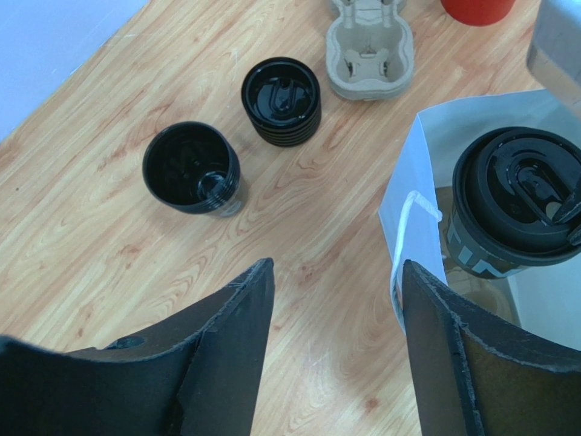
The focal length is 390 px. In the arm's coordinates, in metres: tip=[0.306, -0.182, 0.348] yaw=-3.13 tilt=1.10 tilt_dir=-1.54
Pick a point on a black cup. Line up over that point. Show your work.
Black cup: at (192, 176)
Going straight down, the gripper lands at: (349, 299)
Gap right in the image ≈ -0.182 m
Gap up in the image ≈ 0.137 m
Image right, in the arm's axes = (cos(yaw), sin(yaw)) = (cos(-3.13), sin(-3.13)) = (-1.000, -0.012)
Image up, in the arm's axes = (-sin(yaw), cos(yaw)) = (0.012, -1.000)
Move = gap right × image right + gap up × image up = -0.182 × (-1.000, -0.012) + 0.137 × (0.012, -1.000) = (0.184, -0.135) m
New position = tip + move = (0.306, -0.182) + (0.184, -0.135) = (0.490, -0.317) m
Length of the move = √(0.184² + (-0.135)²) = 0.228 m
Already lined up (within 0.02 m)? 0.228 ≥ 0.02, so no
